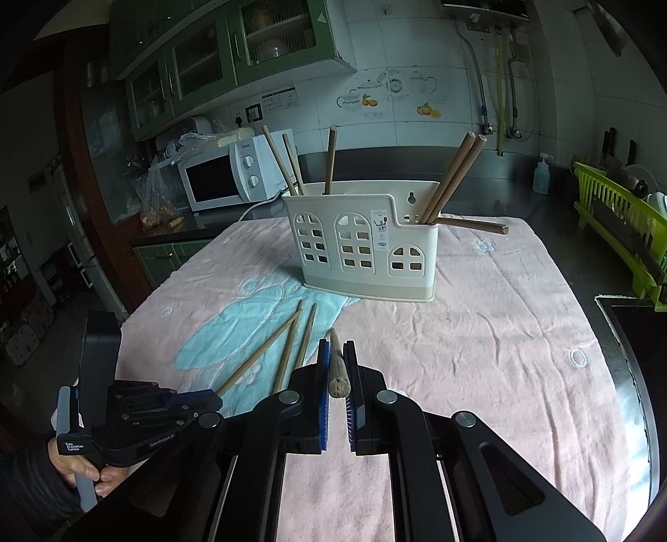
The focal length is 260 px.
Between the caddy @ (363, 246) and the spot at (146, 289), which is further from where the shot was taken?
spot at (146, 289)

What margin of depth does the spot at (451, 129) have over the spot at (338, 191)? (Unit: cm) Number only.
49.0

Any idea how far the spot at (218, 229) is from the caddy @ (363, 246)? (Unit: cm) Number only.
65.4

Depth check: is the spot at (314, 188) in front of the spot at (417, 71) from the camera's point of view? True or false?
true

